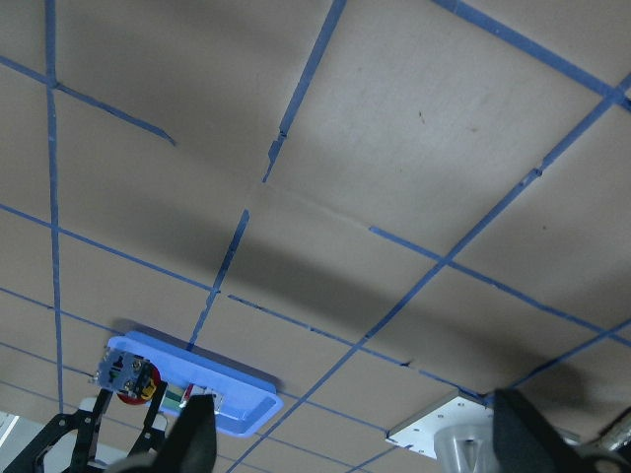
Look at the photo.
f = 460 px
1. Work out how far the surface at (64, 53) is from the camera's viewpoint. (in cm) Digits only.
44.4
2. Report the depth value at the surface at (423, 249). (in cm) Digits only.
54.7
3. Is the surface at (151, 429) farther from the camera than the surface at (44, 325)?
no
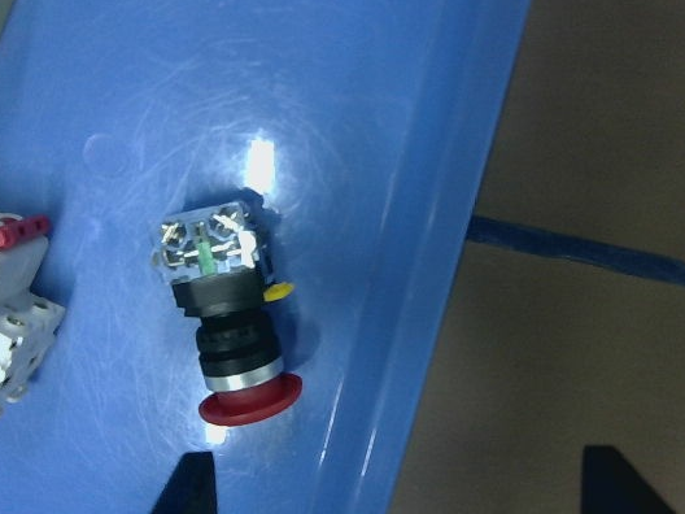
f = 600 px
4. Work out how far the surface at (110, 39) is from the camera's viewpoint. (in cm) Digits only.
21.1
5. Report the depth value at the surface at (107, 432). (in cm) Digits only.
24.7
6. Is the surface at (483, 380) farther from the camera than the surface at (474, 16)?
yes
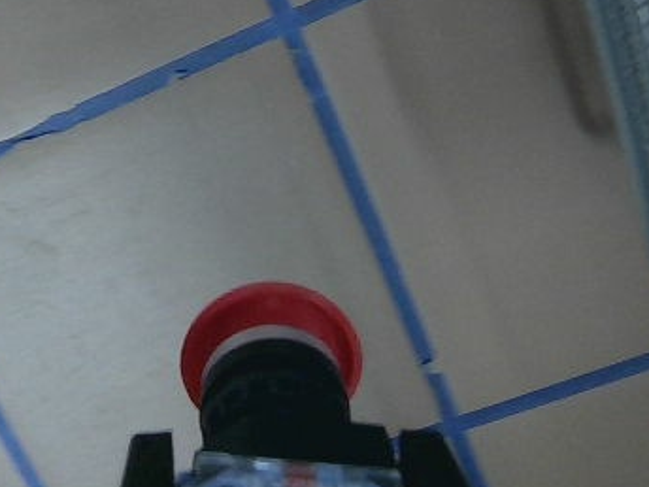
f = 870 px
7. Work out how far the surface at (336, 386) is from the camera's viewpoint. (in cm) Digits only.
17.6
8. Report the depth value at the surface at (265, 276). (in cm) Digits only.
46.4
